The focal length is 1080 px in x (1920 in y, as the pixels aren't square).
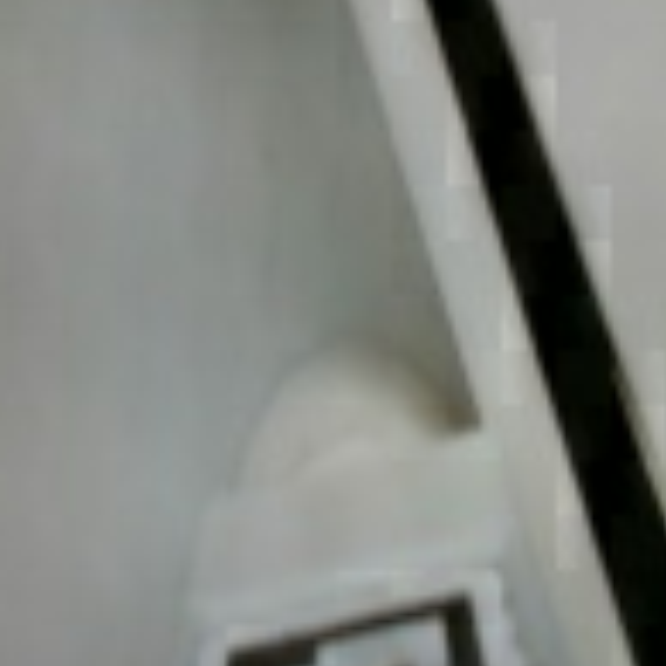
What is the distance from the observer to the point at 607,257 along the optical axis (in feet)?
0.340

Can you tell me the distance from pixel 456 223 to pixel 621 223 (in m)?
0.016

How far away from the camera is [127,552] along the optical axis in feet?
0.449

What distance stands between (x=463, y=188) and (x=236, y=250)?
0.126ft

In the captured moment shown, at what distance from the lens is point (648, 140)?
0.104 meters

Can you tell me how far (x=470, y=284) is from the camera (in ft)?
0.321

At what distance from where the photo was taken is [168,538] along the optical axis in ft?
0.447

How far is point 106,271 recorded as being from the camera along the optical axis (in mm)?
132

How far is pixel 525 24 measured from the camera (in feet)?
0.339

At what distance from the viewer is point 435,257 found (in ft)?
0.328

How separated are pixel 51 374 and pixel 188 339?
18 mm

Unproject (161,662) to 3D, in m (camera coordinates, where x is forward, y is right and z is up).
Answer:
(0.139, -0.022, -0.024)

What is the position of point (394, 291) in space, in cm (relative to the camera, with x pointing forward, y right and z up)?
(13.0, 0.7, 0.3)

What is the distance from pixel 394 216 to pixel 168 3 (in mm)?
30

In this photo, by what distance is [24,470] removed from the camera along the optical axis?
0.448 ft

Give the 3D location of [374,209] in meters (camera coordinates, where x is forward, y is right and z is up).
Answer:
(0.129, 0.005, 0.008)
